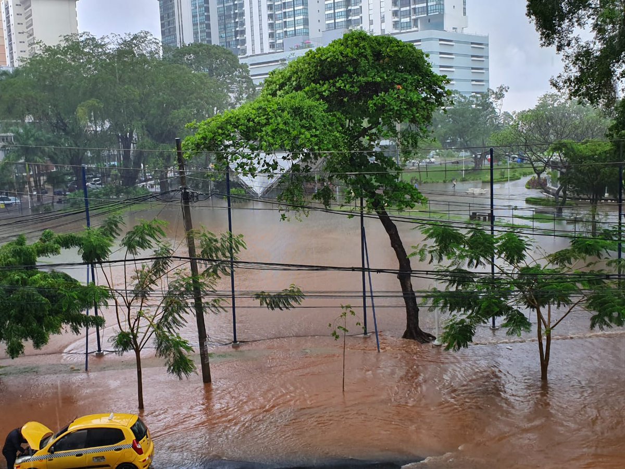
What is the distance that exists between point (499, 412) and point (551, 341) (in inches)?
202

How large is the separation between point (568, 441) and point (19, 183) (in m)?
42.7

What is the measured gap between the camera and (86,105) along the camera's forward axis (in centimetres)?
4316

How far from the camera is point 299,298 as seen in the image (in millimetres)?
15797

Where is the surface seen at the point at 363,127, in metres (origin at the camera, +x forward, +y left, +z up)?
(16.45, -1.32, 2.78)

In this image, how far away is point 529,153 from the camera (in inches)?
1651

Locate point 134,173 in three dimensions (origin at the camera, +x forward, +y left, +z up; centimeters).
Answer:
(4988, 1405, 482)

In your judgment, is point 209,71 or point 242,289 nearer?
point 242,289

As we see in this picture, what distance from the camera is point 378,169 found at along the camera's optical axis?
52.1 feet

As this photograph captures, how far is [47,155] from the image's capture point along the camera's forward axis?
1734 inches

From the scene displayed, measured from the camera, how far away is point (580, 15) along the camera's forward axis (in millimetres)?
18391

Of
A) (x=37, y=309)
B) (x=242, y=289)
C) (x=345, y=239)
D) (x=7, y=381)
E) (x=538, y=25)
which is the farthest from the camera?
(x=345, y=239)

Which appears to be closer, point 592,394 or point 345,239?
point 592,394

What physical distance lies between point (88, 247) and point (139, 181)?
37011mm

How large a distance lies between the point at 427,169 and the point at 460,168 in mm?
2671

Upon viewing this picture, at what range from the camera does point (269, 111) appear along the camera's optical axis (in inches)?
567

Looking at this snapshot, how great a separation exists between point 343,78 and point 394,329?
7314mm

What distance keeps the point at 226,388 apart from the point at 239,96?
150 feet

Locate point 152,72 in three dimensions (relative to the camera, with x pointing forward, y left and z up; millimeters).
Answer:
(45875, 11564, 11753)

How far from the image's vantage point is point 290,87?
16234mm

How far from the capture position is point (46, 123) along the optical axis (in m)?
45.4

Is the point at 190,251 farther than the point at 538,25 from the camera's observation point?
No

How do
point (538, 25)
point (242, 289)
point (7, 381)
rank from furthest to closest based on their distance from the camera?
point (242, 289) > point (538, 25) > point (7, 381)
